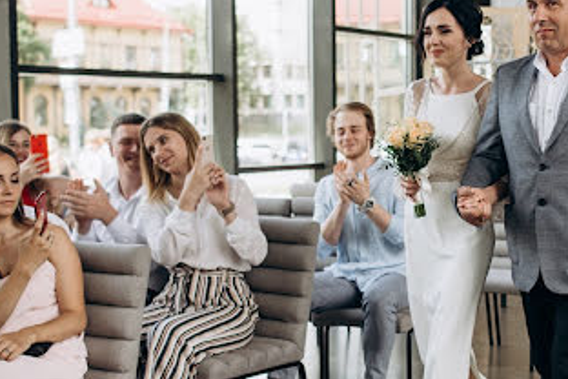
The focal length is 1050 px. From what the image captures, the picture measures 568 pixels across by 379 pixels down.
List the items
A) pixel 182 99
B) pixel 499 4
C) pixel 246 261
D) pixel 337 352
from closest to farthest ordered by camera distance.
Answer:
pixel 246 261 < pixel 337 352 < pixel 182 99 < pixel 499 4

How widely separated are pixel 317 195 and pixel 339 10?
511 centimetres

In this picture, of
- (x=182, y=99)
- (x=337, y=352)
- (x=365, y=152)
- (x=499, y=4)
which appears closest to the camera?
(x=365, y=152)

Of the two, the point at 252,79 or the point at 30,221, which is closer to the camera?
the point at 30,221

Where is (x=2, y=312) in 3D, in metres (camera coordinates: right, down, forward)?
(-0.85, 0.37, 3.24)

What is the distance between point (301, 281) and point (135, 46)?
4525 millimetres

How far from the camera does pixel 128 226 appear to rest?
4363 millimetres

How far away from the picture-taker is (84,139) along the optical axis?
778cm

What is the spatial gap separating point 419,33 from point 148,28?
4.98 metres

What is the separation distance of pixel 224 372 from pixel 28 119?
4073 millimetres

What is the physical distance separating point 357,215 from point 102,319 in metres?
1.86

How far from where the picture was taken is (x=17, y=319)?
3289mm

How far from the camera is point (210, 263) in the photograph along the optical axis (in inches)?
161

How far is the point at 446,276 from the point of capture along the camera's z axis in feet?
11.5

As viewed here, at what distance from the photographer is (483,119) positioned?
3461mm

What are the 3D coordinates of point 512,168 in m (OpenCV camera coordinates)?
(0.72, -0.07, 3.29)

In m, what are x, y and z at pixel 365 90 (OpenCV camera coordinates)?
(0.79, -0.97, 10.30)

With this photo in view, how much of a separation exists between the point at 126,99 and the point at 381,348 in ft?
13.4

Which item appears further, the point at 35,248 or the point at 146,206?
the point at 146,206

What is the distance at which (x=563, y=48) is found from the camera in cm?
320

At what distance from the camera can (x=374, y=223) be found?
483 centimetres

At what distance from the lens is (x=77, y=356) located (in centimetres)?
329

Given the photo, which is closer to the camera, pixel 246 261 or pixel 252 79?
pixel 246 261
